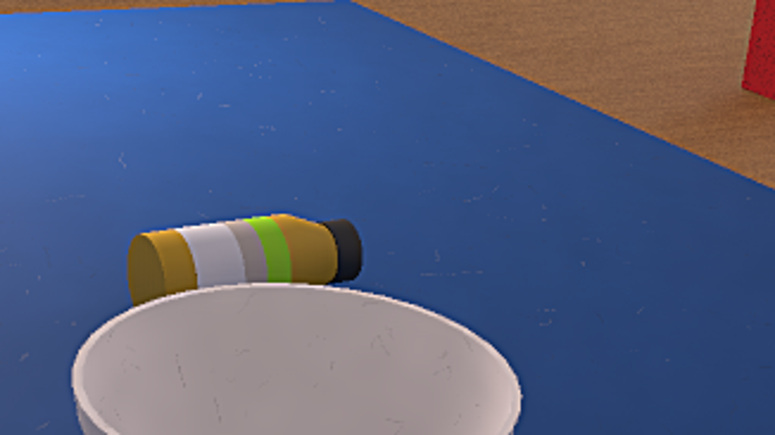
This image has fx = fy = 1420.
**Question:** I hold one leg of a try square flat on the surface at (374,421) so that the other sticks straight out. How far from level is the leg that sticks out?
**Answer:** 42°

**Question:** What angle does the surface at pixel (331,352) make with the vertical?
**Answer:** 25°

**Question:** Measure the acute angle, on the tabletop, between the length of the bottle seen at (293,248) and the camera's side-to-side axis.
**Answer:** 33°

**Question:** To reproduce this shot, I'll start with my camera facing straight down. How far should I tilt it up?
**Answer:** 69°

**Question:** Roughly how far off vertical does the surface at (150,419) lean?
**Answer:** 38°

